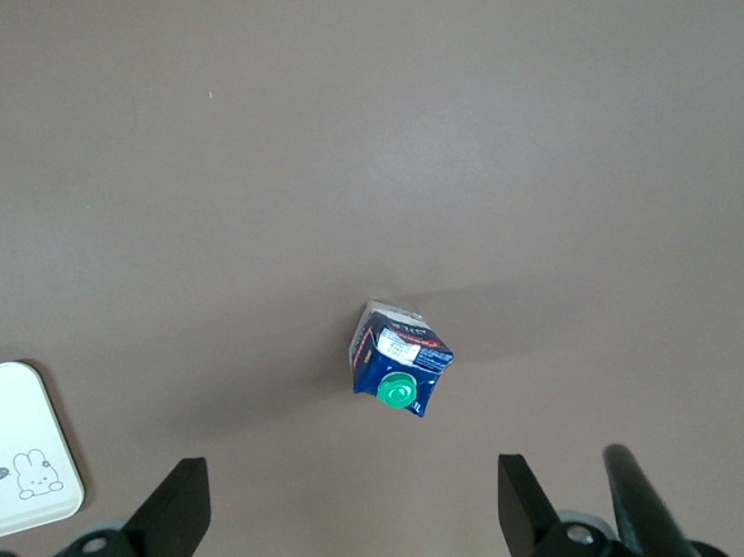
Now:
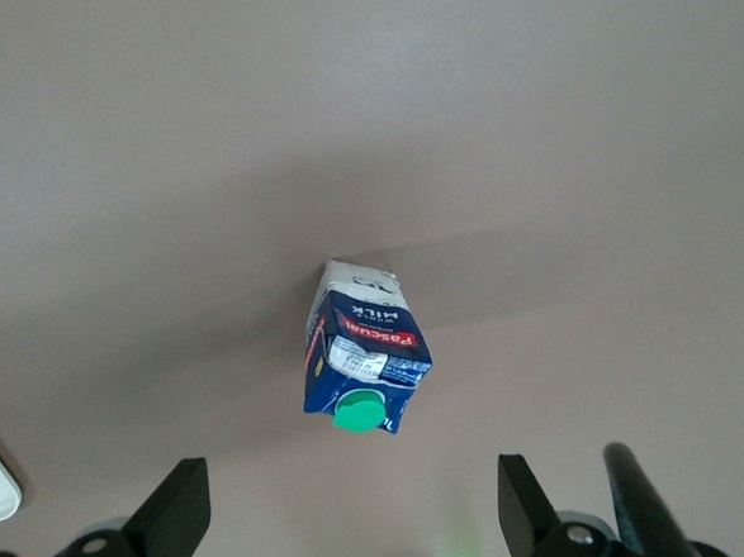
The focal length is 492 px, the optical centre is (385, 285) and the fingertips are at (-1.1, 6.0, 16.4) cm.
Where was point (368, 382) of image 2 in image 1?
[406, 364]
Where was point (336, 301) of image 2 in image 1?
[380, 317]
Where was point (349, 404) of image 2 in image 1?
[389, 381]
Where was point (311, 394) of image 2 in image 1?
[359, 378]
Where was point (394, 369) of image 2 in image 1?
[425, 357]
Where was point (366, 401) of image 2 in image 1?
[403, 382]
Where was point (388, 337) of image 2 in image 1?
[419, 341]
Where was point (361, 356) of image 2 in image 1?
[401, 344]
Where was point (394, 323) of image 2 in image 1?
[423, 335]
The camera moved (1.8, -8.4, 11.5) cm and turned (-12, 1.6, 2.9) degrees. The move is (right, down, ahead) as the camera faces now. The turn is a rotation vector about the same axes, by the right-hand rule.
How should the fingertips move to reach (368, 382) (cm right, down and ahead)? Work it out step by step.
Match in image 1: (406, 364)
Lens distortion: small
With the camera's turn undone = (406, 364) rotated by (12, -1.6, -2.9) degrees = (393, 259)
Shift in y = 259 − 382 = -123 px
Pixels from centre = 259 − 285 = -26 px
Depth = (focal length × move down − pixels from centre × move ahead) ÷ shift = (492 × (-8.4) − (-26) × 11.5) ÷ (-123) = (-4132.8 − (-299)) ÷ (-123) = -3833.8 ÷ (-123) = 31.2 cm
Right of the camera = (x − centre x) × depth ÷ focal length = (368 − 385) × 31.2 ÷ 492 = -1.1 cm
Down from the camera = (y − centre y) × depth ÷ focal length = (382 − 285) × 31.2 ÷ 492 = 6.2 cm
Offset = (right, down, depth) − fingertips = (-1.1, 6.2, 31.2) − (-1.1, 6.0, 16.4) = (0.0, 0.2, 14.8) cm
Between the fingers? no
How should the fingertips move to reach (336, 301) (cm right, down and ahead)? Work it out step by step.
Match in image 1: (380, 317)
Lens distortion: small
With the camera's turn undone = (380, 317) rotated by (12, -1.6, -2.9) degrees = (365, 214)
Shift in y = 214 − 301 = -87 px
Pixels from centre = 214 − 285 = -71 px
Depth = (focal length × move down − pixels from centre × move ahead) ÷ shift = (492 × (-8.4) − (-71) × 11.5) ÷ (-87) = (-4132.8 − (-816.5)) ÷ (-87) = -3316.3 ÷ (-87) = 38.1 cm
Right of the camera = (x − centre x) × depth ÷ focal length = (336 − 385) × 38.1 ÷ 492 = -3.8 cm
Down from the camera = (y − centre y) × depth ÷ focal length = (301 − 285) × 38.1 ÷ 492 = 1.2 cm
Offset = (right, down, depth) − fingertips = (-3.8, 1.2, 38.1) − (-1.1, 6.0, 16.4) = (-2.7, -4.8, 21.7) cm
Between the fingers? no
